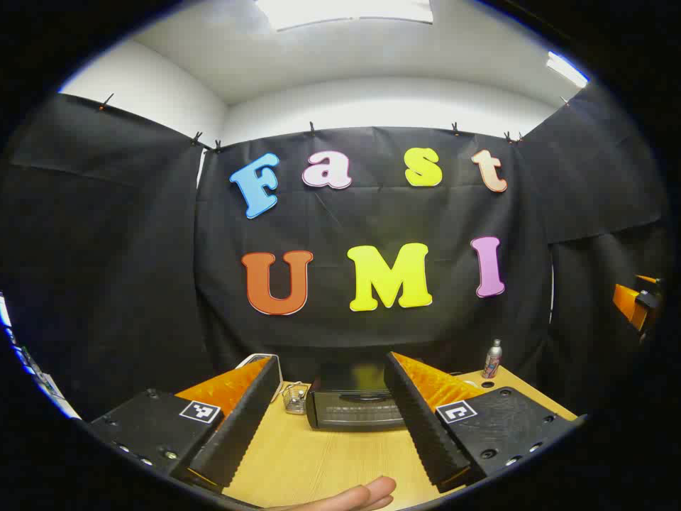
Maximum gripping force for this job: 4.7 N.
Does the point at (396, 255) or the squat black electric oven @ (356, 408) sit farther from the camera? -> the point at (396, 255)
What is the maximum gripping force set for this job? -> The maximum gripping force is 4.7 N.
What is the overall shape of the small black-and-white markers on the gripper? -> The markers are four-sided, roughly square.
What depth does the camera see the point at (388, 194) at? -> 96 centimetres
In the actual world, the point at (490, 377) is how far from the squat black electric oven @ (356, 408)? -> 60 centimetres
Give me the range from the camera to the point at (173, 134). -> 71 centimetres
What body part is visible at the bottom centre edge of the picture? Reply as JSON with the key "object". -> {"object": "hand"}
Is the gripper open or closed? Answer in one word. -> Open
